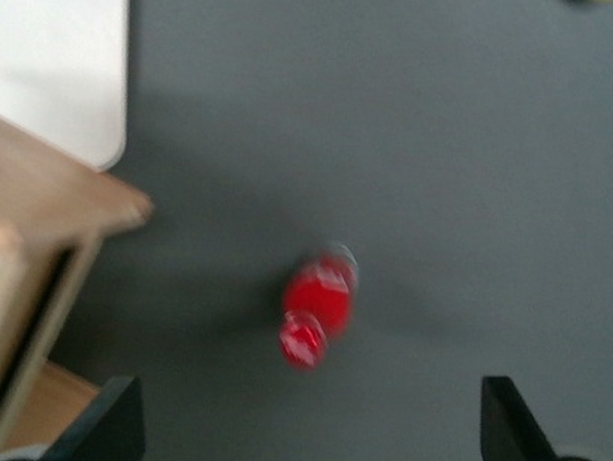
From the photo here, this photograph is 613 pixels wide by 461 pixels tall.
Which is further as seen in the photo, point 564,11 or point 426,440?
point 426,440

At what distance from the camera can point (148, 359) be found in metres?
0.623

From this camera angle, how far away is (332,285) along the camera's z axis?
47.7cm

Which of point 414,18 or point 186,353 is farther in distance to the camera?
point 186,353

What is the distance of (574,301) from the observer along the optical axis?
0.552m

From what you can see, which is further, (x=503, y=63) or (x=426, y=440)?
(x=426, y=440)

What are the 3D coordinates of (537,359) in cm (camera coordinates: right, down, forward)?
(23.0, 12.9, 57.0)

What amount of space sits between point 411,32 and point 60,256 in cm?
35.6

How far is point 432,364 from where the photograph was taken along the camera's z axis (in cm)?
58.4

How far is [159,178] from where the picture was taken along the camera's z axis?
1.908 ft

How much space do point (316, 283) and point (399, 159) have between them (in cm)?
15.5

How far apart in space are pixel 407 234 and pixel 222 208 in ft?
0.606

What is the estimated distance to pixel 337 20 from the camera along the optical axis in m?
0.525

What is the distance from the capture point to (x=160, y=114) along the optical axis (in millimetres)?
567

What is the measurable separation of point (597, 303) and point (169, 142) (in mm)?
447

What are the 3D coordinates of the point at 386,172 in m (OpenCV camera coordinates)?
(0.077, -0.056, 0.549)

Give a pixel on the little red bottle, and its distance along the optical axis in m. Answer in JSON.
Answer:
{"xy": [313, 310], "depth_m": 0.454}

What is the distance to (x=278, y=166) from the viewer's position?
56.2cm
